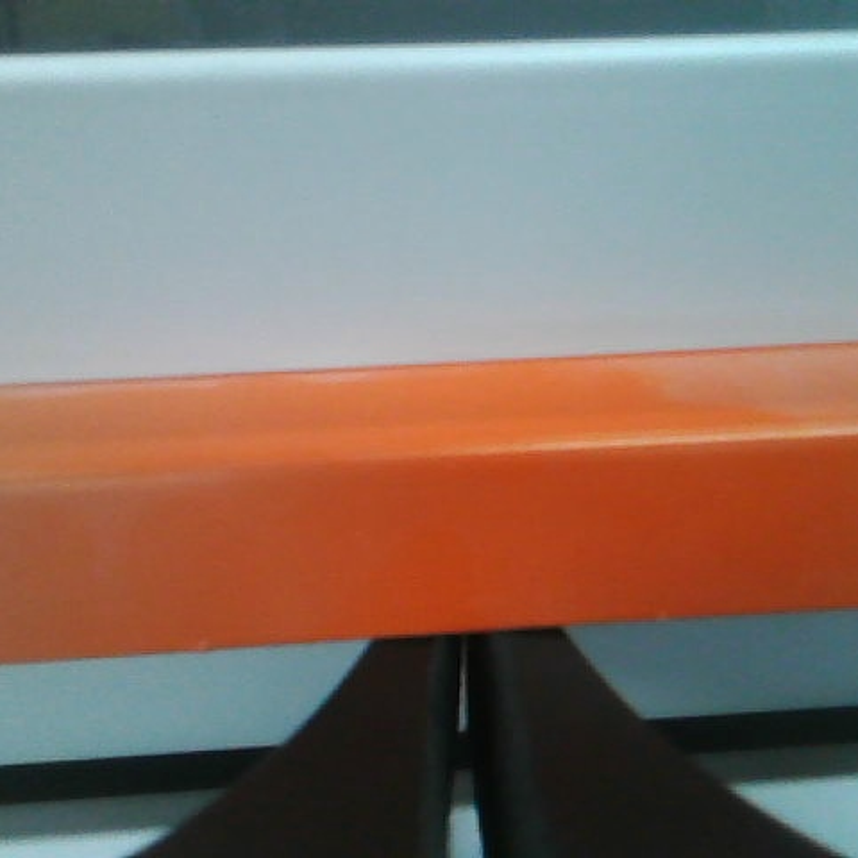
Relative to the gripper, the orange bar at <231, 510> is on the left.
